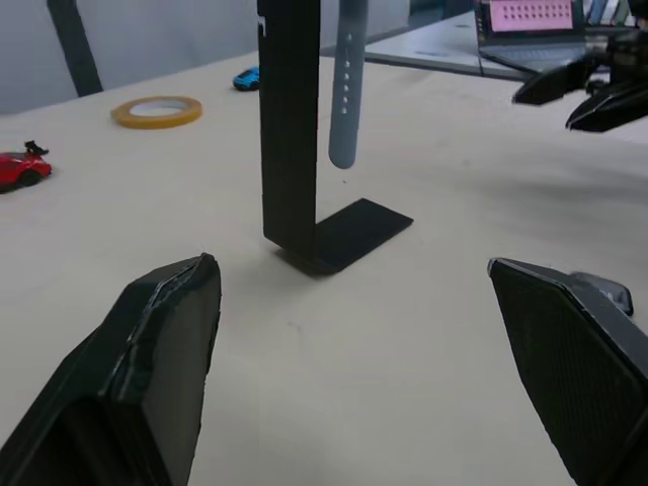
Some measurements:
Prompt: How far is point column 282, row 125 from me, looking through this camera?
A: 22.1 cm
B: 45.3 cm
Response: A

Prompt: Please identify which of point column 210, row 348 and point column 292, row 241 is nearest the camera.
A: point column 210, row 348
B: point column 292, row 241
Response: A

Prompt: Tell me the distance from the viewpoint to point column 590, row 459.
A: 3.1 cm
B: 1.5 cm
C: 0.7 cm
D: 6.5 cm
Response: D

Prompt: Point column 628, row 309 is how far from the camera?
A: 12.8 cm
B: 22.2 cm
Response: B

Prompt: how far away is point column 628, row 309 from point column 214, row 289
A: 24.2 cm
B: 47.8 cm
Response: A

